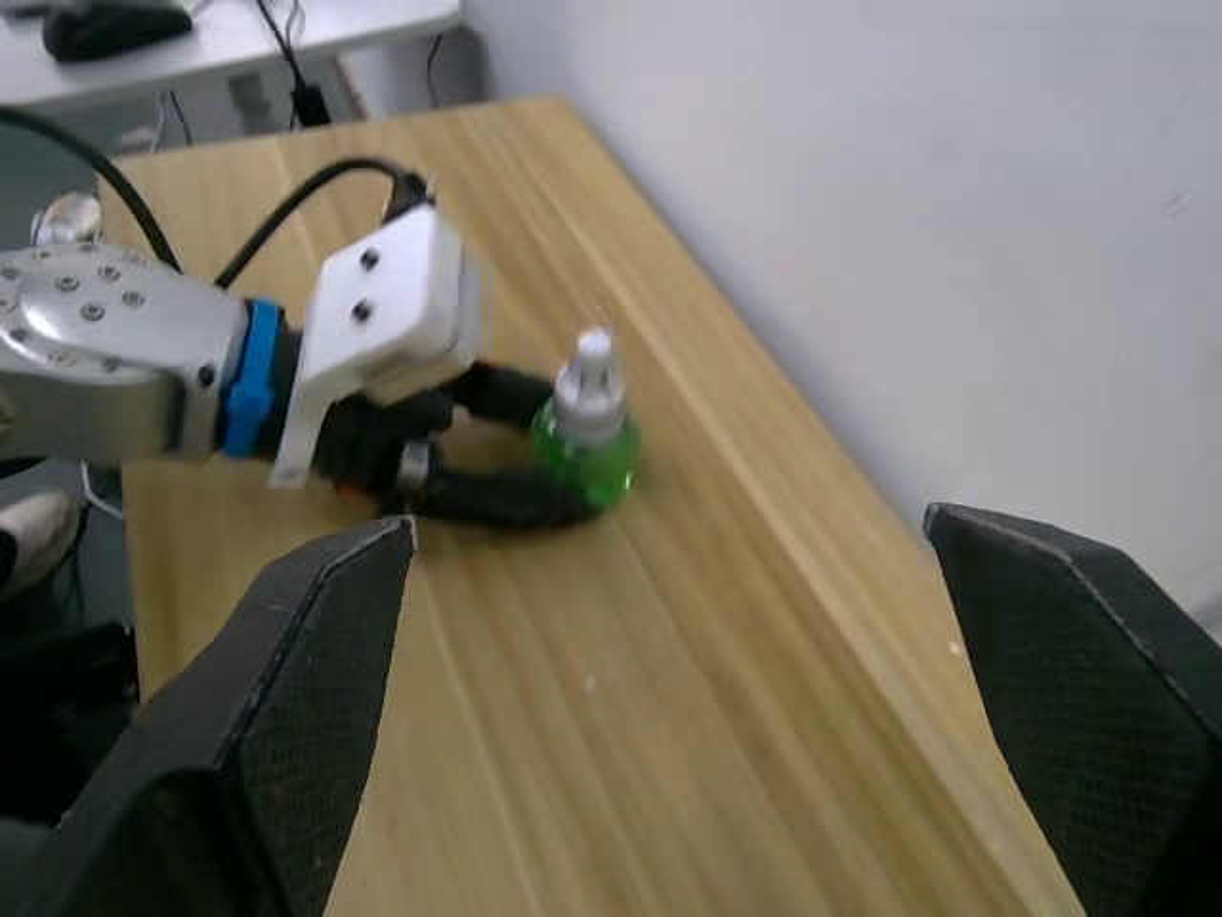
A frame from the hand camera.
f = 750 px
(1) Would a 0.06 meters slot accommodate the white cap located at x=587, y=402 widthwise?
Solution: Yep
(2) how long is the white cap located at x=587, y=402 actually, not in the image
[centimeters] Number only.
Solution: 4.5
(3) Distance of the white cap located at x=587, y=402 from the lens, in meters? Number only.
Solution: 0.286
